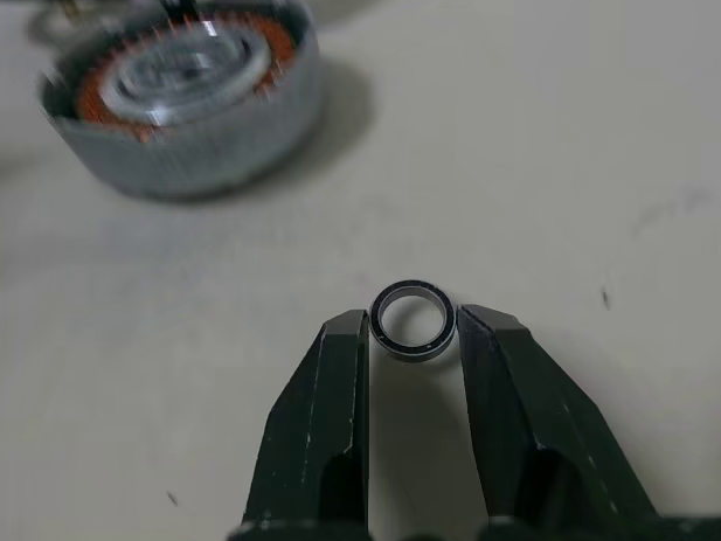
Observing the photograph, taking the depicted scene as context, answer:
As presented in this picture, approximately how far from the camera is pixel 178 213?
0.480 ft

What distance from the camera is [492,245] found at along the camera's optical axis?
4.87 inches

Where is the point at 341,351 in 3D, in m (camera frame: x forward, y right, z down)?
(0.078, -0.003, 0.014)

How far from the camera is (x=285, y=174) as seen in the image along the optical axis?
151mm

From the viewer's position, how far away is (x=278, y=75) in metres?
0.15

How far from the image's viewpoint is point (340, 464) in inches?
2.37

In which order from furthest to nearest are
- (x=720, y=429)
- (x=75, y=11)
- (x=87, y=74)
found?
(x=75, y=11) → (x=87, y=74) → (x=720, y=429)

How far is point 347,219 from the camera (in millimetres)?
136

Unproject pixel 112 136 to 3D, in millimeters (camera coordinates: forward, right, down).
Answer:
(132, -71, -39)

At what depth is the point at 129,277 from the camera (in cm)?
13.3

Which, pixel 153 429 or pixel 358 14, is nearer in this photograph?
pixel 153 429

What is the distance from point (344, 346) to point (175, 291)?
0.228 ft

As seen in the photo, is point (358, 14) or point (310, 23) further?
point (358, 14)

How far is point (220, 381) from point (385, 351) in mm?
40

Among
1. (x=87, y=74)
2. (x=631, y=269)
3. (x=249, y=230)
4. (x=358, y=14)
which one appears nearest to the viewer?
(x=631, y=269)

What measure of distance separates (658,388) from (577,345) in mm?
18

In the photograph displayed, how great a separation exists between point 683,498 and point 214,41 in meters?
0.19

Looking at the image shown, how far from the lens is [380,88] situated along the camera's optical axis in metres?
0.17

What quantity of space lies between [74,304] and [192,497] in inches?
2.71

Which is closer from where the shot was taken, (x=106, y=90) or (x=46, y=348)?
(x=46, y=348)

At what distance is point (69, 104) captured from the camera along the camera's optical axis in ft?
0.51

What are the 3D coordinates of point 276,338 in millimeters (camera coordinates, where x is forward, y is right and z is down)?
(115, -21, 17)

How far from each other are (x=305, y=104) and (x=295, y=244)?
47 millimetres
